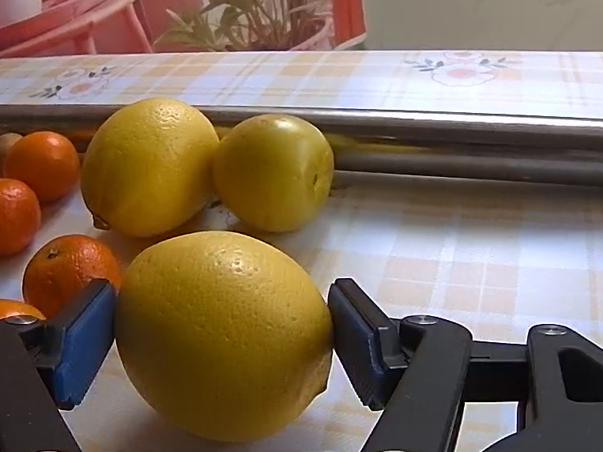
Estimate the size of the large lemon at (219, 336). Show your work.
True size ≈ 4.7 cm
Edges: (116, 336), (331, 336)
Size in pixels = 331 − 116 = 215 px
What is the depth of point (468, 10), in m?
1.213
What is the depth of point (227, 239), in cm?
13.2
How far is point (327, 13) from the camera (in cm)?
112.4
